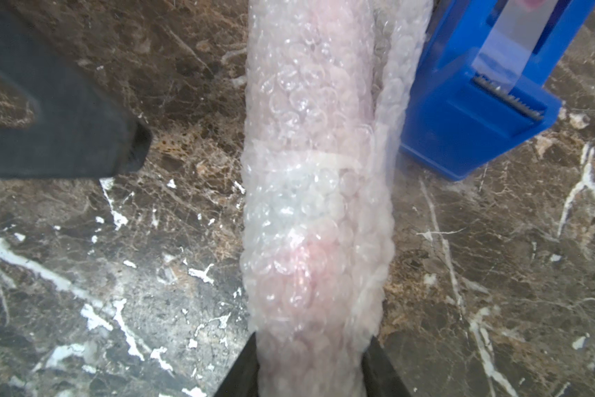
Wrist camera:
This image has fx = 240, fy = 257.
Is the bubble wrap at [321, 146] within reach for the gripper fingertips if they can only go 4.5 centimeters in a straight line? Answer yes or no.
No.
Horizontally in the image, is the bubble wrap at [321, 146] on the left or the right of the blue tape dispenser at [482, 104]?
Left.
